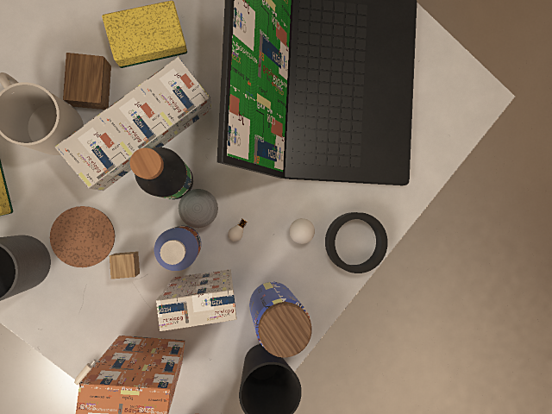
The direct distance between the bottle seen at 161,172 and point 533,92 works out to 1.424 m.
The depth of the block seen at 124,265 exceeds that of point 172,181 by 0.115 m.
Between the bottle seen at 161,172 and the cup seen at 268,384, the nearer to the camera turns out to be the bottle.
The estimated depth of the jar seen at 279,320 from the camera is 0.503 m.
